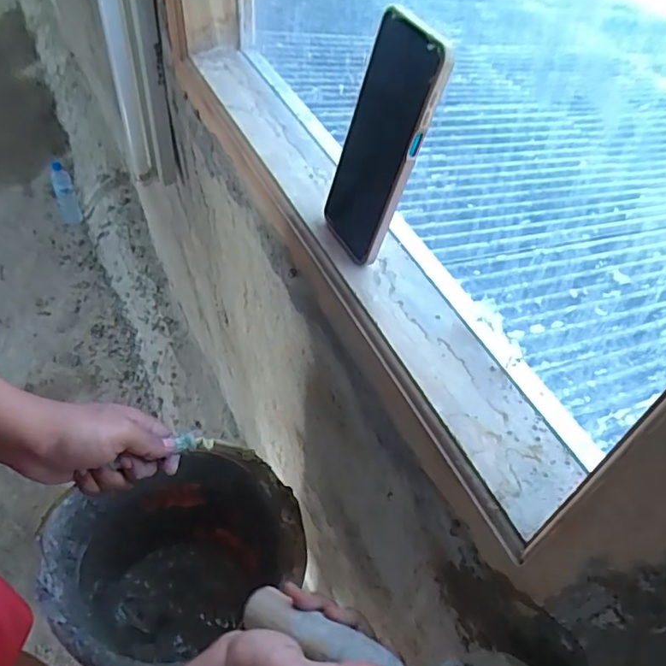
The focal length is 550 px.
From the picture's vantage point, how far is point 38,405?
409 millimetres

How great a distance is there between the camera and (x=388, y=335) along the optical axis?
0.422 meters

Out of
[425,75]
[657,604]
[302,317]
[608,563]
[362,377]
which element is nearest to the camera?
[657,604]

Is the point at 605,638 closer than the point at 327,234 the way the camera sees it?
Yes

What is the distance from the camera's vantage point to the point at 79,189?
2199 mm

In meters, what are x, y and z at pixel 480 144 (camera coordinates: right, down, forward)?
(0.191, -0.237, 0.749)

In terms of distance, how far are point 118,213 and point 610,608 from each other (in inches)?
81.43

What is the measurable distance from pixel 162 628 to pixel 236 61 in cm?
71.7

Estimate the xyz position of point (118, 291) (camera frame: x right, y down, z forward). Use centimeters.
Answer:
(-71.2, -12.1, 185.1)

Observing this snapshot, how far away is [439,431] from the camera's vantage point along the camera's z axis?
1.208ft

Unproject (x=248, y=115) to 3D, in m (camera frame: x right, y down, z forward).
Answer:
(-0.093, -0.232, 0.637)

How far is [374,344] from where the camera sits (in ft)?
1.378

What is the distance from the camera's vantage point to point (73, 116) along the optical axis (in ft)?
7.691

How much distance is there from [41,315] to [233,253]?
4.124ft

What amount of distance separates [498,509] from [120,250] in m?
1.862

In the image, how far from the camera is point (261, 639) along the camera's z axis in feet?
1.091

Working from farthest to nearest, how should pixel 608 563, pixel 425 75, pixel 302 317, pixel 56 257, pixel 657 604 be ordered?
pixel 56 257, pixel 302 317, pixel 425 75, pixel 608 563, pixel 657 604

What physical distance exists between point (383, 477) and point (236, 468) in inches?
10.09

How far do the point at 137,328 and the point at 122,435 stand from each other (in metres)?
1.406

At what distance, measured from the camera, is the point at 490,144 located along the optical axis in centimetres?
75.7

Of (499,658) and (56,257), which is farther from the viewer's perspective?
(56,257)

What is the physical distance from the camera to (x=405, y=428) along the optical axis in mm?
400

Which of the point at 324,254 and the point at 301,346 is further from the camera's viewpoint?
the point at 301,346
